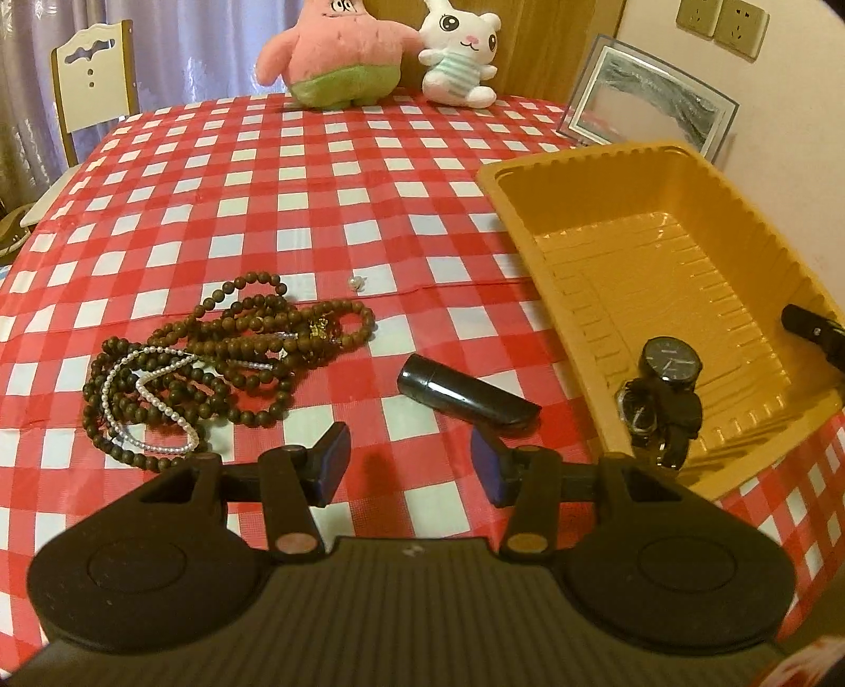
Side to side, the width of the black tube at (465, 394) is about 2.3 centimetres.
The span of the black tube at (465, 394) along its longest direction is 7.7 centimetres.
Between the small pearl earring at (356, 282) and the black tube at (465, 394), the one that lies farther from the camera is the small pearl earring.
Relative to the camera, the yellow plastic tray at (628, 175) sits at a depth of 28.8 centimetres.
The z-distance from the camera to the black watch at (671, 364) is 19.5 centimetres.
